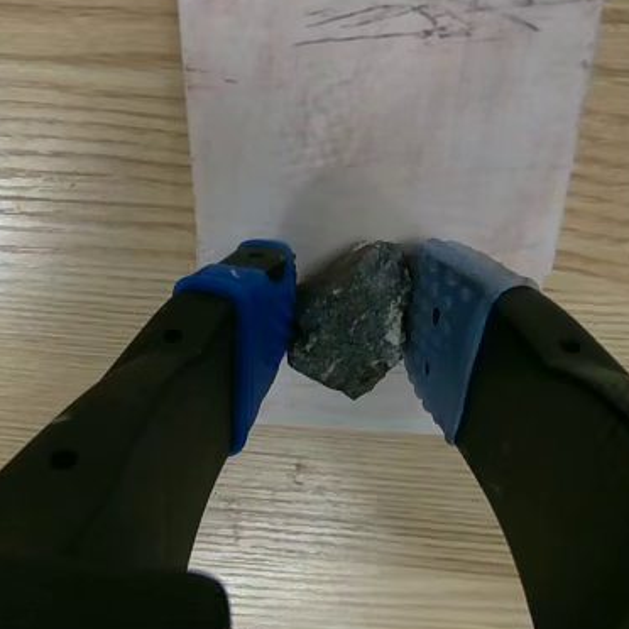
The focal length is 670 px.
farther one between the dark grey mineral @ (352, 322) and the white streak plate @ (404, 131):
dark grey mineral
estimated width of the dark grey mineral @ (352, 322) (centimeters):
2.0
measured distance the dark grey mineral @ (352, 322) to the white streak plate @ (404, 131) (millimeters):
40
